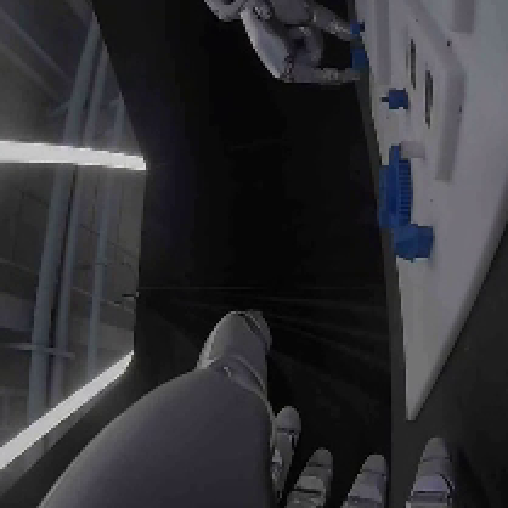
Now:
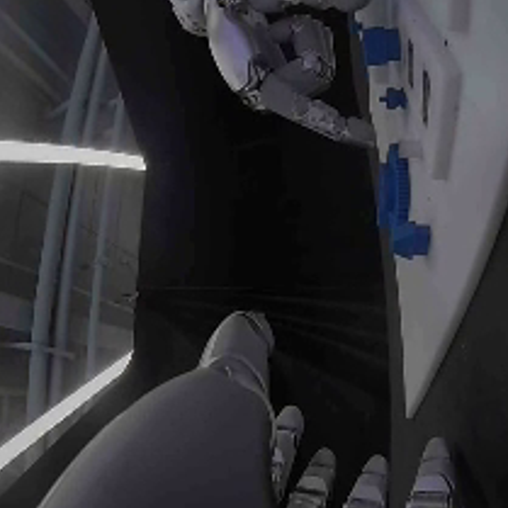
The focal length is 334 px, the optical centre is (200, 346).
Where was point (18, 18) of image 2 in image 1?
[19, 18]
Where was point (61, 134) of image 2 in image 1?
[62, 135]
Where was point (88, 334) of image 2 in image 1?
[89, 334]
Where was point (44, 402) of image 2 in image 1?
[45, 402]
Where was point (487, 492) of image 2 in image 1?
[490, 497]
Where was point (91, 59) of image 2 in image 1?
[91, 60]
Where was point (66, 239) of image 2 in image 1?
[67, 239]
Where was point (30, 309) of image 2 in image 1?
[30, 310]
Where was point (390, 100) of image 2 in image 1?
[392, 101]
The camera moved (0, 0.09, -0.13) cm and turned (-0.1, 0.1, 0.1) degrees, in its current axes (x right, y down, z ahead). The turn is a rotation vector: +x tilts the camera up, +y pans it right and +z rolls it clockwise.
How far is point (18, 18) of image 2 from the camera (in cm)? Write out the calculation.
Match in image 1: (19, 18)
Lens distortion: too large to triangulate
Estimated depth: about 213.6 cm
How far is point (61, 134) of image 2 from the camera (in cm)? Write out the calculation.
Match in image 1: (62, 135)
Lens distortion: too large to triangulate
Estimated depth: about 265.5 cm
